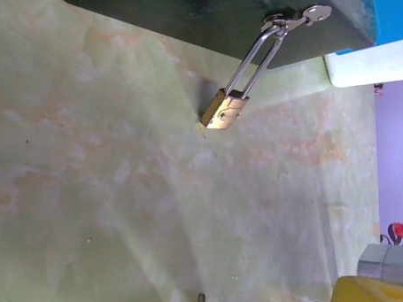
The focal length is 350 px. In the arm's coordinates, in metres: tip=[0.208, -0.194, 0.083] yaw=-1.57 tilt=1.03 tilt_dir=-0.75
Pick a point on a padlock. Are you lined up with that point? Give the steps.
Padlock: at (224, 110)
Going straight down, the gripper lands at: (28, 252)
Gap right in the image ≈ 0.117 m
Gap up in the image ≈ 0.085 m
Image right, in the arm's axes = (cos(yaw), sin(yaw)) = (cos(-1.57), sin(-1.57)) = (0.001, -1.000)
Image up, in the arm's axes = (-sin(yaw), cos(yaw)) = (1.000, 0.001)
Move = gap right × image right + gap up × image up = 0.117 × (0.001, -1.000) + 0.085 × (1.000, 0.001) = (0.085, -0.117) m
Goal = tip + move = (0.208, -0.194) + (0.085, -0.117) = (0.293, -0.311) m
Distance to move = √(0.085² + (-0.117)²) = 0.145 m
Lined up (within 0.02 m)? 0.145 ≥ 0.02, so no
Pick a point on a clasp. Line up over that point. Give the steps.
Clasp: at (317, 13)
Going straight down, the gripper lands at: (28, 252)
Gap right in the image ≈ 0.115 m
Gap up in the image ≈ 0.128 m
Image right, in the arm's axes = (cos(yaw), sin(yaw)) = (cos(-1.57), sin(-1.57)) = (0.001, -1.000)
Image up, in the arm's axes = (-sin(yaw), cos(yaw)) = (1.000, 0.001)
Move = gap right × image right + gap up × image up = 0.115 × (0.001, -1.000) + 0.128 × (1.000, 0.001) = (0.128, -0.115) m
Goal = tip + move = (0.208, -0.194) + (0.128, -0.115) = (0.336, -0.309) m
Distance to move = √(0.128² + (-0.115)²) = 0.172 m
Already lined up (within 0.02 m)? 0.172 ≥ 0.02, so no
